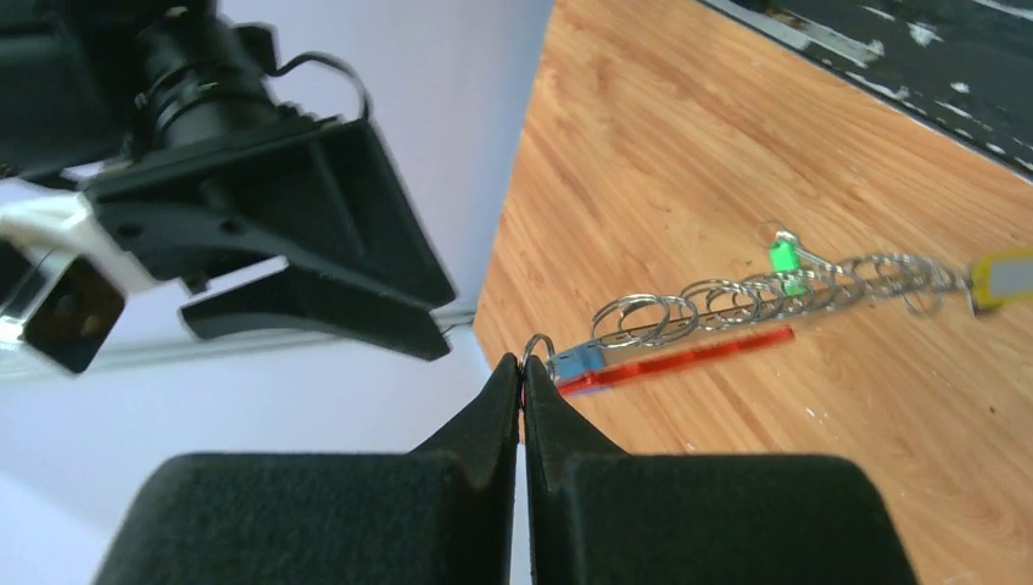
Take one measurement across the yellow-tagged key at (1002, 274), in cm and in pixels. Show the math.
True span ~ 3.0 cm
Edge pixels: (1001, 252), (1004, 303)
Span in the image = sqrt((1004 - 1001)**2 + (303 - 252)**2) = 51 px
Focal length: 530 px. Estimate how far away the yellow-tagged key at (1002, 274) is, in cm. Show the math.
Distance from the camera = focal length * true span / span in the image = 530 * 3.0 / 51 = 31.2 cm
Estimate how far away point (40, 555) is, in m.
0.663
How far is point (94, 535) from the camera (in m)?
0.691
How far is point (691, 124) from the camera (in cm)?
50.5
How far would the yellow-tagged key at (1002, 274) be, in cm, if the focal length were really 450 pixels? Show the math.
Distance from the camera = focal length * true span / span in the image = 450 * 3.0 / 51 = 26.5 cm
